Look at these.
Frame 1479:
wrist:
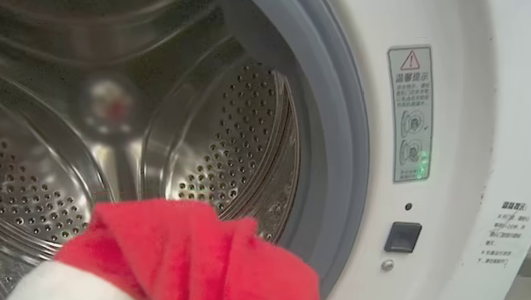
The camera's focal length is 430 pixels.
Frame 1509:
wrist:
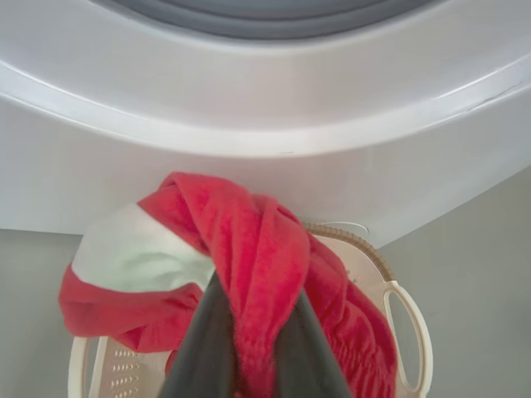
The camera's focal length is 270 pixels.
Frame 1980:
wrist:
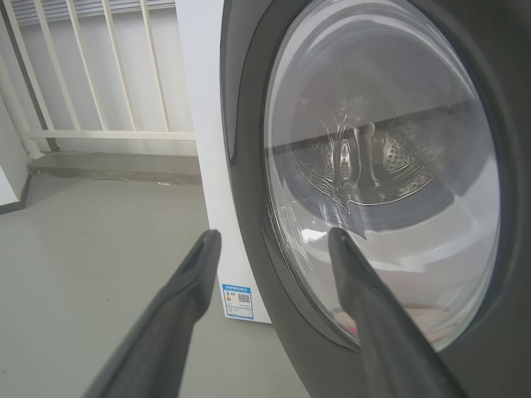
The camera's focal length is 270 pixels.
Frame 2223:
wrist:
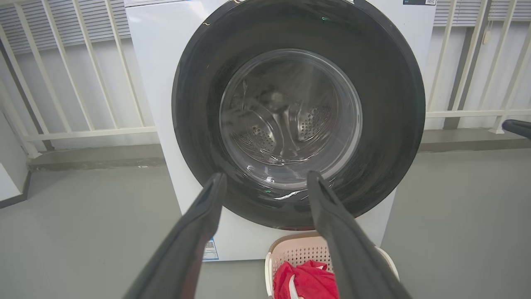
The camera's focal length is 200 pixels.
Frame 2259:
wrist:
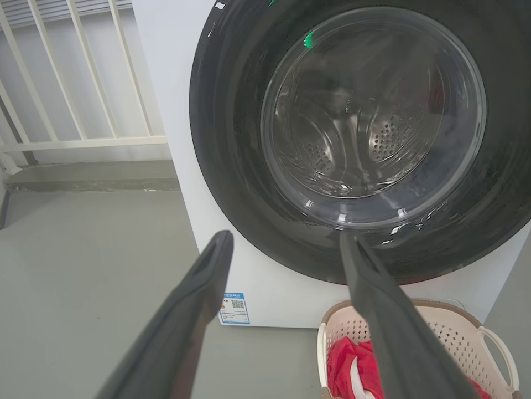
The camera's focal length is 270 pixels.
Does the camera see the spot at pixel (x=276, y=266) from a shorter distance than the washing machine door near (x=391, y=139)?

no

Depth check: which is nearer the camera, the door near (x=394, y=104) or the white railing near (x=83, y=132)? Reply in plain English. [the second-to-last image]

The door is closer to the camera.

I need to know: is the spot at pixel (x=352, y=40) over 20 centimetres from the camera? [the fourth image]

yes

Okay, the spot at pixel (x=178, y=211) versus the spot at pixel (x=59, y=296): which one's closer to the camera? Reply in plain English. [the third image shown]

The spot at pixel (x=59, y=296) is closer to the camera.

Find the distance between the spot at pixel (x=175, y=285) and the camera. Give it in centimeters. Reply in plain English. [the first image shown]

7.5 centimetres from the camera.

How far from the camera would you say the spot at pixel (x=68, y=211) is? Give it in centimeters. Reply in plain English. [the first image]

Approximately 55.7 centimetres.

